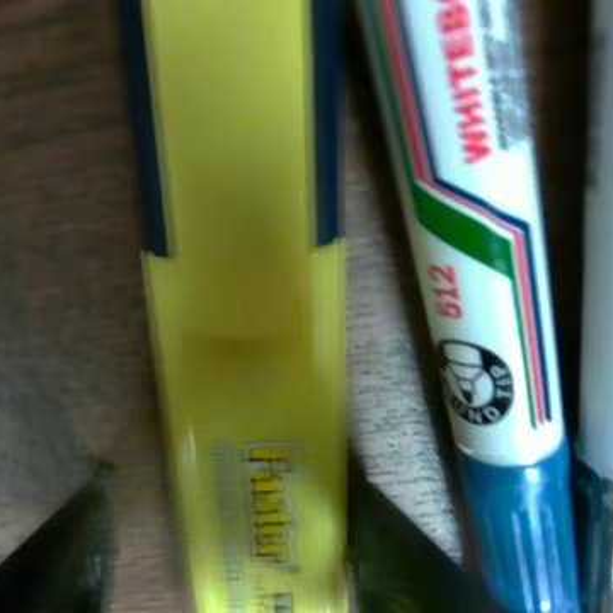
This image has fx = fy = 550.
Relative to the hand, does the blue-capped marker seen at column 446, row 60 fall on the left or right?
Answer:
Easy: right.
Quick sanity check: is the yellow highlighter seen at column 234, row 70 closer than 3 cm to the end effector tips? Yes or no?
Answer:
No
